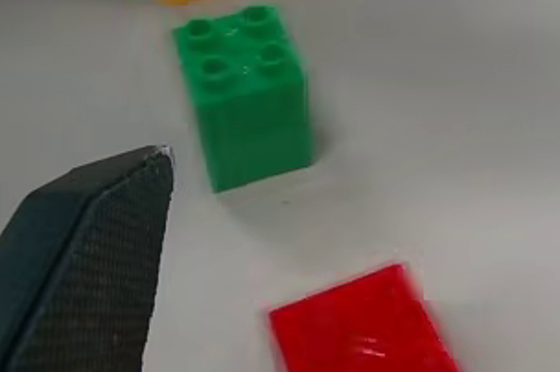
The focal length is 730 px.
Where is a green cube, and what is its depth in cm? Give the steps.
Location: (240, 58)
Endpoints: (229, 16), (270, 176)
Apparent size = √((270 − 229)² + (176 − 16)²) = 165 px
Real size ≈ 4.5 cm
Depth = focal length × real size ÷ apparent size = 730 × 4.5 ÷ 165 = 19.9 cm
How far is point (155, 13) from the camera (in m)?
0.248
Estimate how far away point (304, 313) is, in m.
0.137
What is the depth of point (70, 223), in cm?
7.1
